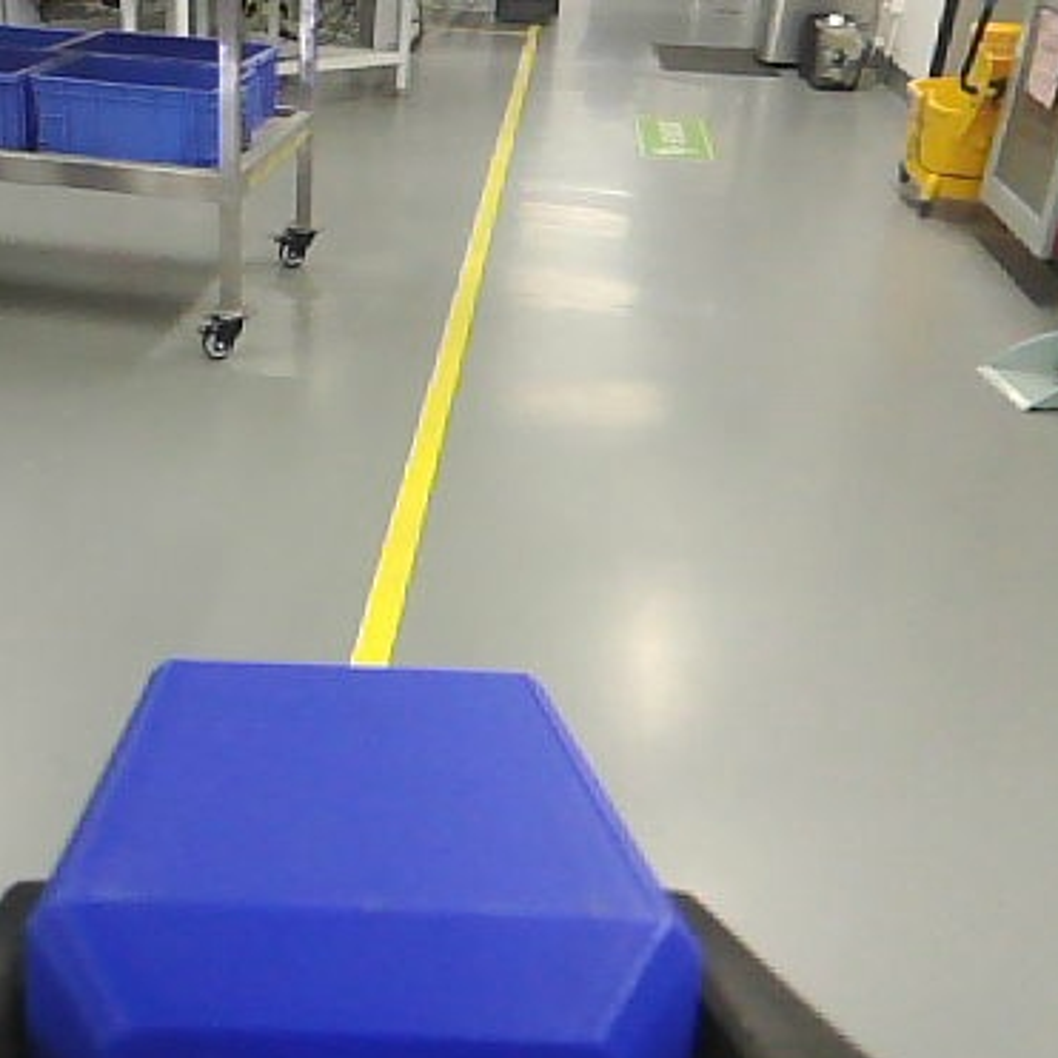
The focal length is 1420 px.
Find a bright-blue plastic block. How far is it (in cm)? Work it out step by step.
Position in the image: (355, 939)
Edge pixels: (29, 1015), (694, 1015)
Apparent span = 694 - 29 = 665 px
Real span ~ 4.5 cm
Depth = focal length * real span / apparent span = 1420 * 4.5 / 665 = 9.6 cm
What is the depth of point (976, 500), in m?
2.631
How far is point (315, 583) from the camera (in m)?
2.235
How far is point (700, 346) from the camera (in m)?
3.293
